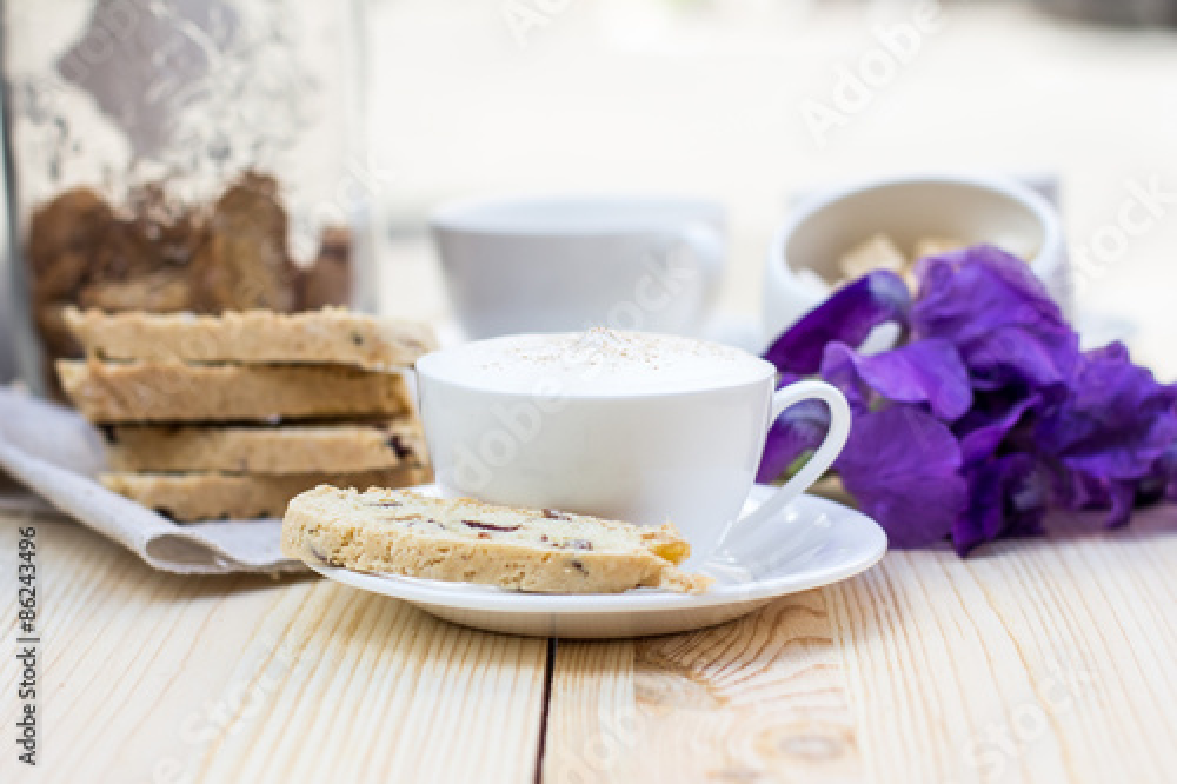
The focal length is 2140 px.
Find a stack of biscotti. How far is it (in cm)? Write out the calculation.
Pixel: (245, 403)
Edge pixels: (67, 394), (410, 408)
Apparent span = √((410 − 67)² + (408 − 394)²) = 343 px
Actual span ≈ 10.6 cm
Depth = focal length × actual span ÷ apparent span = 2140 × 10.6 ÷ 343 = 66.1 cm
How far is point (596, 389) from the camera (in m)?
0.552
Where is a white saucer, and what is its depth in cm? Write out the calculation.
Pixel: (648, 613)
Edge pixels: (309, 566), (883, 552)
Apparent span = √((883 − 309)² + (566 − 552)²) = 574 px
Actual span ≈ 14.6 cm
Depth = focal length × actual span ÷ apparent span = 2140 × 14.6 ÷ 574 = 54.4 cm
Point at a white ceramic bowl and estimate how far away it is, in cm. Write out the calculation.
Pixel: (907, 227)
Edge pixels: (768, 253), (1055, 213)
Apparent span = √((1055 − 768)² + (253 − 213)²) = 290 px
Actual span ≈ 10.2 cm
Depth = focal length × actual span ÷ apparent span = 2140 × 10.2 ÷ 290 = 75.3 cm
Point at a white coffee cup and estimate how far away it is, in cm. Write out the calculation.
Pixel: (615, 429)
Edge pixels: (422, 410), (841, 448)
Apparent span = √((841 − 422)² + (448 − 410)²) = 421 px
Actual span ≈ 11.1 cm
Depth = focal length × actual span ÷ apparent span = 2140 × 11.1 ÷ 421 = 56.4 cm
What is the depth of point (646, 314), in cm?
80.6
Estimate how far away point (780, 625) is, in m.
0.567
